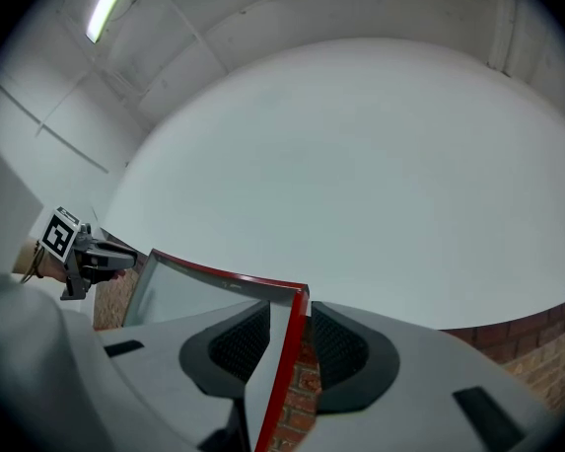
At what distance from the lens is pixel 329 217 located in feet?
0.619

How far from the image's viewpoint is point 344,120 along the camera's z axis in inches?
9.59

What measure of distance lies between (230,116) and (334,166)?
47.6cm

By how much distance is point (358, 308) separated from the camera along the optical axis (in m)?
0.139

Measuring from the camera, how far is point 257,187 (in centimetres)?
25.8

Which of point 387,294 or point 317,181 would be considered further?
point 317,181

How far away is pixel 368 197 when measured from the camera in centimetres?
17.7

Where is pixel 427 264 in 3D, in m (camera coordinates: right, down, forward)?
(0.163, 0.045, 0.123)

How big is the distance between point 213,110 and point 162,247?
681 millimetres

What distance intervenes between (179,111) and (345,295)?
1.898m

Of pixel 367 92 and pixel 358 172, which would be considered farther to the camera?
pixel 367 92

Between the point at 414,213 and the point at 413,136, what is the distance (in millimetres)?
154

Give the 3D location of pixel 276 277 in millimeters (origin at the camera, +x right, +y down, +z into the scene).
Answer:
(-8, 67, 186)

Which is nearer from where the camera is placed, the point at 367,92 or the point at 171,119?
the point at 367,92

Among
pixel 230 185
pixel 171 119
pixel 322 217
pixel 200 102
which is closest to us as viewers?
pixel 322 217

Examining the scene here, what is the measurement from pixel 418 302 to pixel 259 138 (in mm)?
406

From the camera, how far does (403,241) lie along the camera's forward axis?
0.469 feet

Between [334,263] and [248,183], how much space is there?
0.206 metres

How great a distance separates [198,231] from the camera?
0.279 metres

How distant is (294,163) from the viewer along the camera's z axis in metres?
0.247

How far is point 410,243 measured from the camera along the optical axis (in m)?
0.139

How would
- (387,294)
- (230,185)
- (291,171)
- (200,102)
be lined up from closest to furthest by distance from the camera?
1. (387,294)
2. (291,171)
3. (230,185)
4. (200,102)

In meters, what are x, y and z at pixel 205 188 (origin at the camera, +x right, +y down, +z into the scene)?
(-0.181, -0.086, 0.325)
